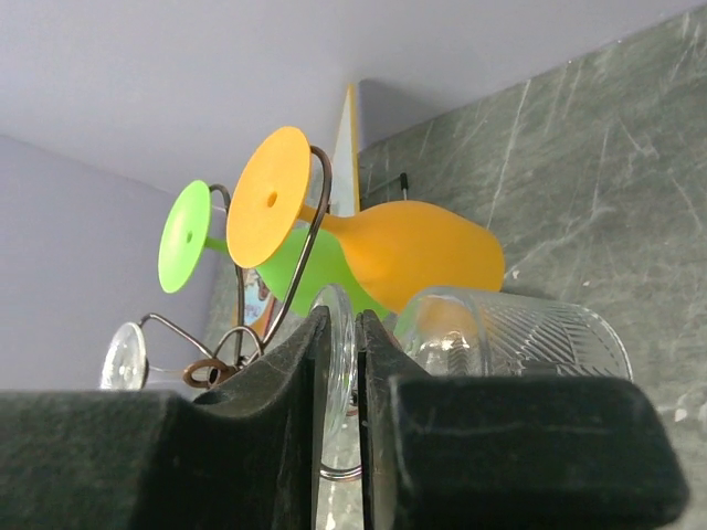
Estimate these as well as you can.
Input: Which sits in front relative to the camera, pixel (310, 92) or pixel (200, 307)?
Output: pixel (310, 92)
Input: How far does pixel (367, 276) lie from the point of view of this shot?
Output: 26.1 cm
Input: How far does the camera sit from pixel (187, 115)?
Output: 70.4 cm
Input: i need the depth for pixel (639, 42)
Output: 45.1 cm
Input: Please give distance of pixel (367, 276) from pixel (187, 115).
Output: 58.3 cm
